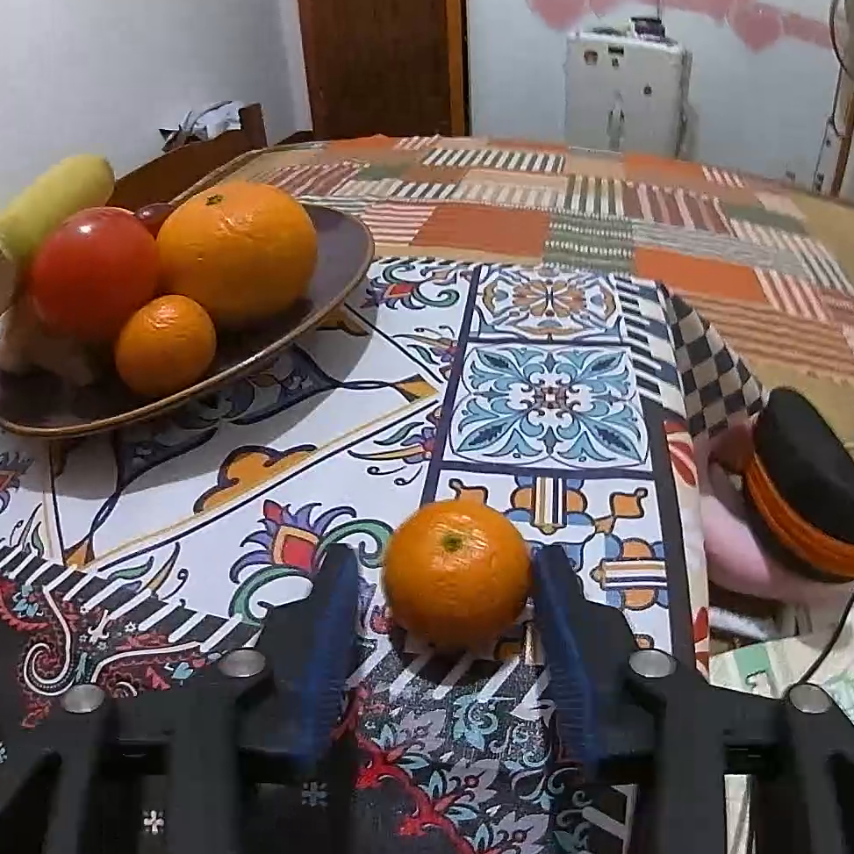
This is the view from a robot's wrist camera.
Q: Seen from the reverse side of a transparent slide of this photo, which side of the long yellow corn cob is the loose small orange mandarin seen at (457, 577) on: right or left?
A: Left.
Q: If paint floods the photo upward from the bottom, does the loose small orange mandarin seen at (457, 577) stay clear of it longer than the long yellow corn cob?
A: No.
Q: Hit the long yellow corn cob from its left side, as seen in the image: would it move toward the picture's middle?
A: Yes.
